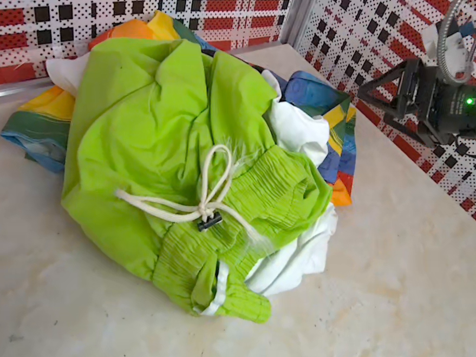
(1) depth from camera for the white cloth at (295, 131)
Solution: 40.9 cm
